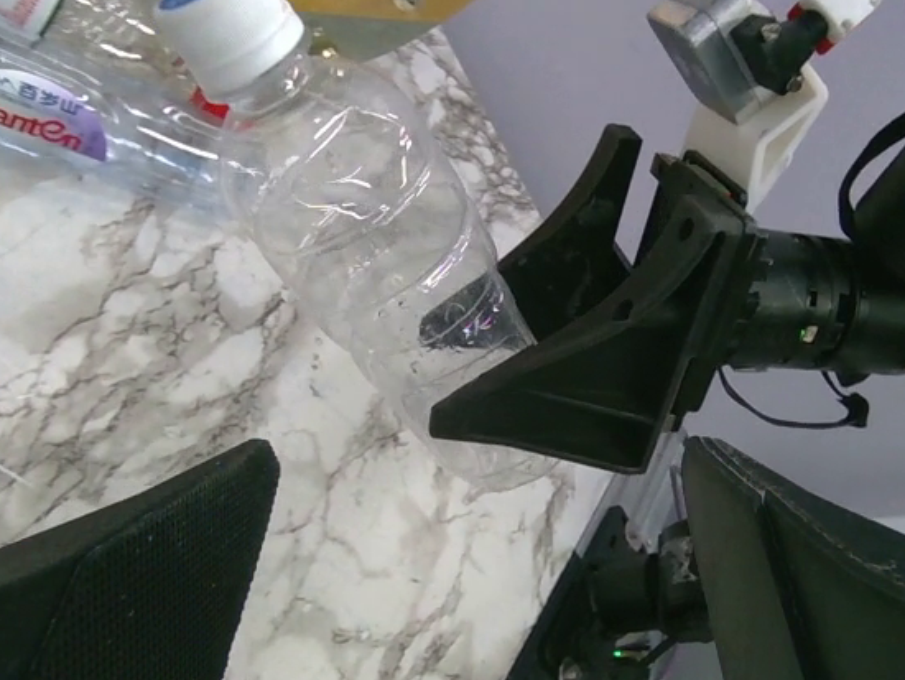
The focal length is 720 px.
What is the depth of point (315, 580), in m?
0.414
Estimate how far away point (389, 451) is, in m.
0.492
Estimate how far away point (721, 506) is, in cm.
12.4
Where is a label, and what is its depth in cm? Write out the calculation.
Pixel: (9, 99)
Endpoints: (26, 136), (45, 78)
Size in pixels = √((45 − 26)² + (136 − 78)²) = 61 px
Real size ≈ 2.7 cm
Depth = focal length × real size / size in pixels = 720 × 2.7 / 61 = 31.9 cm
